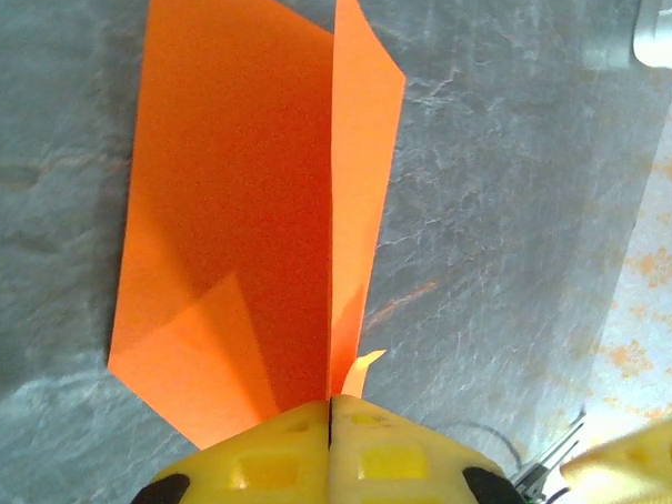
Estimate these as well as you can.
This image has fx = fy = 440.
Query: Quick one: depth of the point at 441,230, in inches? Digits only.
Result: 8.2
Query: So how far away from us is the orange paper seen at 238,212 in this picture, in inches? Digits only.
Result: 4.5
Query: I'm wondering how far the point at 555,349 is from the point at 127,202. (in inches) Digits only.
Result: 17.5
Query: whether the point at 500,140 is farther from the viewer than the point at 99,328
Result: yes
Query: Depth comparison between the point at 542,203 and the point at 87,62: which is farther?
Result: point at 542,203
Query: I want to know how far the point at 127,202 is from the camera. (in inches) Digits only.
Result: 3.9
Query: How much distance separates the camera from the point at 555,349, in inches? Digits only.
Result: 17.2
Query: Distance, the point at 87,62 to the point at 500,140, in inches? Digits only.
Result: 8.0
